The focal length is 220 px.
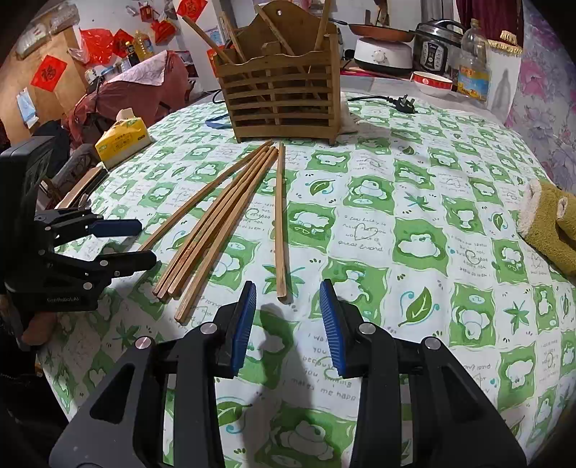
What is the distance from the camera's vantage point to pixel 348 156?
0.758 feet

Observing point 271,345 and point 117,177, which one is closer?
point 271,345

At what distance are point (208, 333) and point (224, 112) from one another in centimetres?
46.8

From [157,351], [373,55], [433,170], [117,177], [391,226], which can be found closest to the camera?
[157,351]

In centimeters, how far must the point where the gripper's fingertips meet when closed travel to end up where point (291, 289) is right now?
0.9

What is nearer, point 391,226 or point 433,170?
point 391,226

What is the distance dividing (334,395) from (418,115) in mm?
418

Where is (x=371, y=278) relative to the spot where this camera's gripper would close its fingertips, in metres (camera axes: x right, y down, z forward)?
(0.052, -0.006, 0.004)

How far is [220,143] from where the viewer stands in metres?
0.30

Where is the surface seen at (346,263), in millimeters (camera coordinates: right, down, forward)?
(39, 22, 144)

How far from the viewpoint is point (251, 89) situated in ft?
0.77

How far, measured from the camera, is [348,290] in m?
0.13

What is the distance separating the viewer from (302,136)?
0.871 ft

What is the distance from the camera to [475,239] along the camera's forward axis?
0.444ft

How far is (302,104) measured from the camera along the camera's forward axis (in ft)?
0.76

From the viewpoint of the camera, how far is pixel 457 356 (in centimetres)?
8.6

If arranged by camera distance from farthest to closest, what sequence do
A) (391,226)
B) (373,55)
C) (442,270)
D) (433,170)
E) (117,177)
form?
1. (373,55)
2. (117,177)
3. (433,170)
4. (391,226)
5. (442,270)

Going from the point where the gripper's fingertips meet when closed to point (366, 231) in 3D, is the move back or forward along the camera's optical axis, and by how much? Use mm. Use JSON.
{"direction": "forward", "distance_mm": 30}

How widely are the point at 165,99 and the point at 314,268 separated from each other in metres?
2.10

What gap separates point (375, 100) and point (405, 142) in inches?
7.55

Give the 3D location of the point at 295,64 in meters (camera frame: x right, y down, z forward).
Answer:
(0.008, -0.183, 0.193)

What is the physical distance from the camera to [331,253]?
5.96 inches

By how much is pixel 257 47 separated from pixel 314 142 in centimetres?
16.4

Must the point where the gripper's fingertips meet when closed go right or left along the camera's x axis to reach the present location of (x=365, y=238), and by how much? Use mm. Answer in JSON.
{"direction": "right", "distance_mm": 55}

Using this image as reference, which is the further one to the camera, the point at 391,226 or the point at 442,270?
the point at 391,226

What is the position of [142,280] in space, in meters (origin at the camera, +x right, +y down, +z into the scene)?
(-0.124, 0.042, 0.155)

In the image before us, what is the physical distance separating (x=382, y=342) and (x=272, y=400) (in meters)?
0.07
